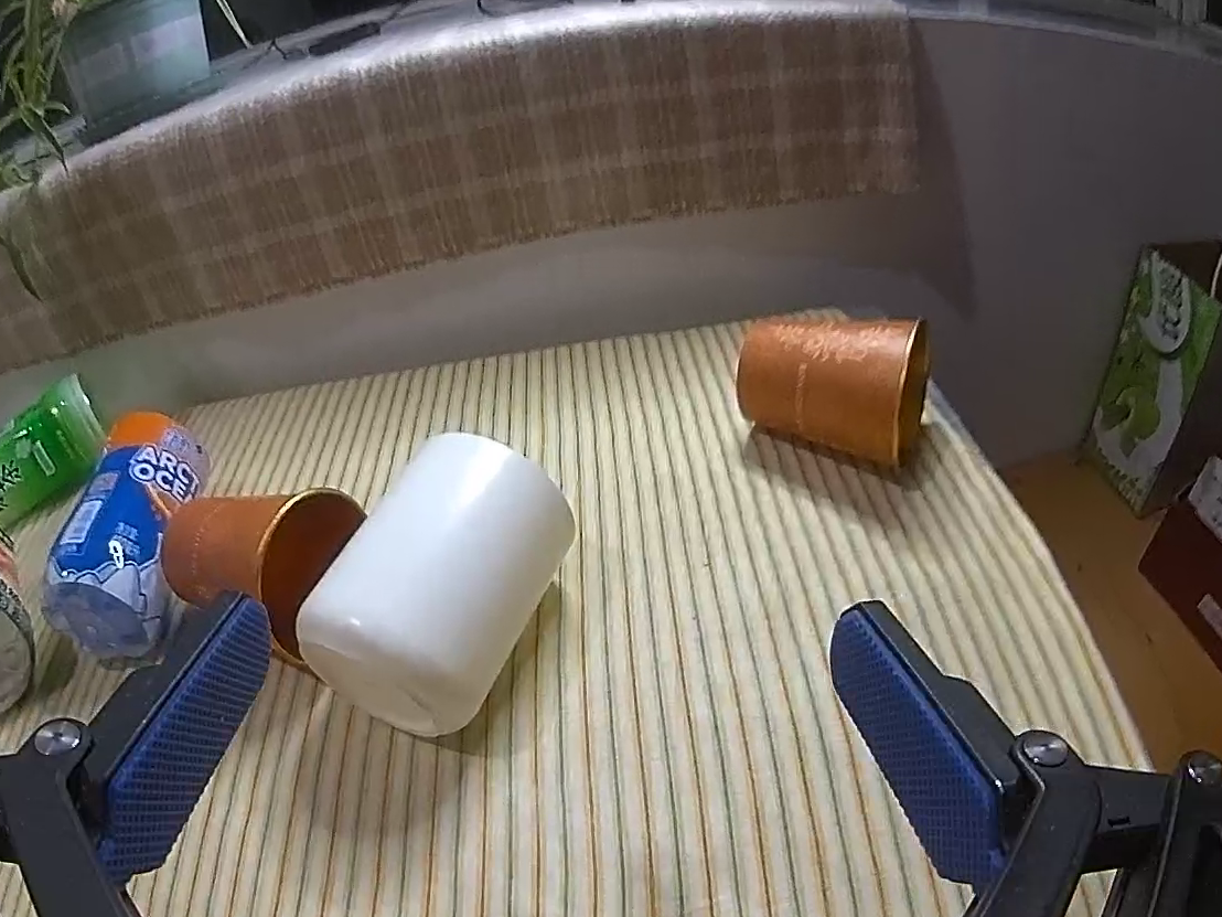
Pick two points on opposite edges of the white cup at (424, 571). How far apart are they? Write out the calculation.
True size ≈ 6.8 cm
Edges: (357, 531), (522, 630)
Apparent size = √((522 - 357)² + (630 - 531)²) = 192 px
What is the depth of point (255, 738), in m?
0.236
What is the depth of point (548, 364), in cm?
42.5
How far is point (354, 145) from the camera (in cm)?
37.3
